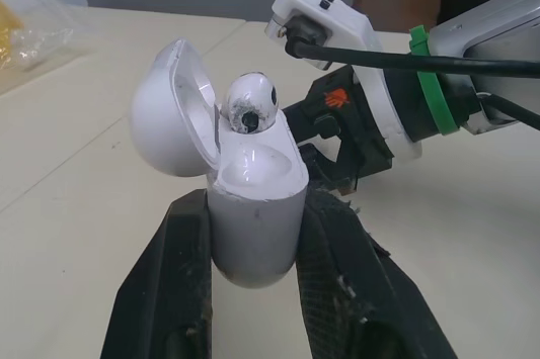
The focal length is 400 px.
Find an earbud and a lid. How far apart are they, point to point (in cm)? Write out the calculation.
Earbud: at (249, 109), depth ~ 8.5 cm
Lid: at (174, 114), depth ~ 7.5 cm
Gap in the image plane ~ 1.5 cm
Depth gap = 8.5 - 7.5 = 1.0 cm
Distance = sqrt(gap in the image plane**2 + depth gap**2) = sqrt(1.5**2 + 1.0**2) = 1.8 cm
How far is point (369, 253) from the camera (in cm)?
6.8
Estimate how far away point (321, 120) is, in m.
0.20
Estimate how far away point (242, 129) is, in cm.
8.6
